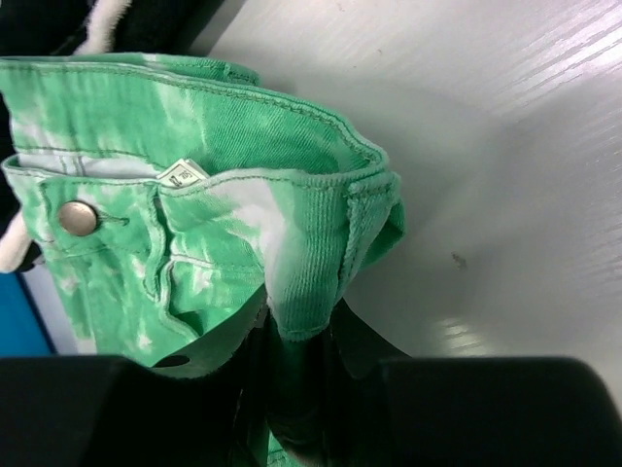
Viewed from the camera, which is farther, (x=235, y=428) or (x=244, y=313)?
(x=244, y=313)

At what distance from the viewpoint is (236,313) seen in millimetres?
106

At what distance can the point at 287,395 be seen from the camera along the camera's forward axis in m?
0.10

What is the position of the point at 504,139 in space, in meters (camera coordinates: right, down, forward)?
(0.057, -0.029, 0.114)

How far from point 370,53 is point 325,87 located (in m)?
0.02

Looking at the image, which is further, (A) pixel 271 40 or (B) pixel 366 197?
(A) pixel 271 40

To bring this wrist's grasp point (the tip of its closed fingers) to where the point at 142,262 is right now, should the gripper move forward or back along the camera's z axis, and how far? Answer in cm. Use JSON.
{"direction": "forward", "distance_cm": 3.5}

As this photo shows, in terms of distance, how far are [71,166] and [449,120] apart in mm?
165

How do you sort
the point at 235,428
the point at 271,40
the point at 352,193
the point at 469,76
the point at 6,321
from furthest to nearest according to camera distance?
the point at 6,321
the point at 271,40
the point at 469,76
the point at 352,193
the point at 235,428

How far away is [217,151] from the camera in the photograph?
0.14 m

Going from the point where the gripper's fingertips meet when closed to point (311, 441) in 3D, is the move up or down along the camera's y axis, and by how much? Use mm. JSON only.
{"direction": "down", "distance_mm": 37}

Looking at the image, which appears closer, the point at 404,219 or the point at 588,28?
the point at 588,28

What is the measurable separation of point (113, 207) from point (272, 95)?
0.332 ft

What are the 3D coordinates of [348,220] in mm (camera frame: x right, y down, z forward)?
(9, -4, 92)

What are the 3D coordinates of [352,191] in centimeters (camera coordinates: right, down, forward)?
(0.9, -1.1, 9.0)

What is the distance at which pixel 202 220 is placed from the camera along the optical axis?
15.3cm

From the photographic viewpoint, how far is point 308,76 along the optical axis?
0.494 feet

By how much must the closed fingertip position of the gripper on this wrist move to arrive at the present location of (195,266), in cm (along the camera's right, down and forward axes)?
(-4.6, -0.6, 1.8)

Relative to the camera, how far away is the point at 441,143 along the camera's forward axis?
0.13 metres

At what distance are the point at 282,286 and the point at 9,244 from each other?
0.935 feet

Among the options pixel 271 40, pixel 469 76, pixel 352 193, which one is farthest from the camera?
pixel 271 40

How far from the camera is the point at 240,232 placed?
14.2cm

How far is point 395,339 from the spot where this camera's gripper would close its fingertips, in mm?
46

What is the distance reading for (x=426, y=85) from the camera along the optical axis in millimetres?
126

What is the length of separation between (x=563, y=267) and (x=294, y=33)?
0.13m

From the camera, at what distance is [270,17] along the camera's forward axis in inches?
6.04

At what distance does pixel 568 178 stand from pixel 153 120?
14.4 centimetres
